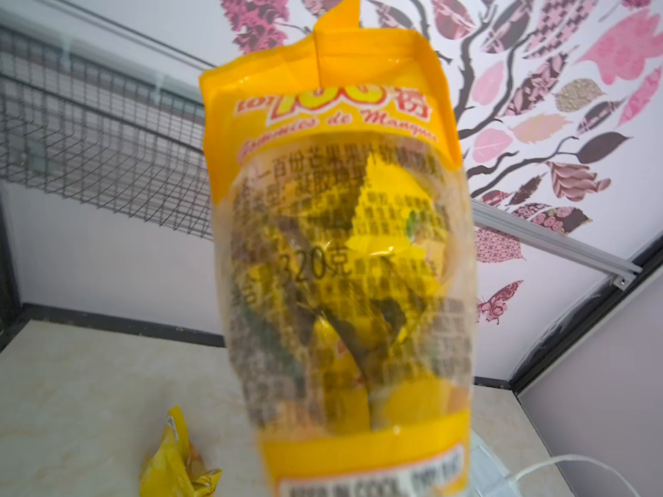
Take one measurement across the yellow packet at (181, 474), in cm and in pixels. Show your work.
Physical size ≈ 8.5 cm
Edge pixels: (150, 460), (215, 489)
Size in the image = √((215 - 150)² + (489 - 460)²) = 71 px
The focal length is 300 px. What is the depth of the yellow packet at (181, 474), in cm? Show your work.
Depth = focal length × physical size / size in the image = 300 × 8.5 / 71 = 35.9 cm
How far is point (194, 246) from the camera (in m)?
0.52
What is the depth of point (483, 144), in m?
0.50
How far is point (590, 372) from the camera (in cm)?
75.2
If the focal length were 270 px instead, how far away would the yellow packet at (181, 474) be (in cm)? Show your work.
Depth = focal length × physical size / size in the image = 270 × 8.5 / 71 = 32.3 cm
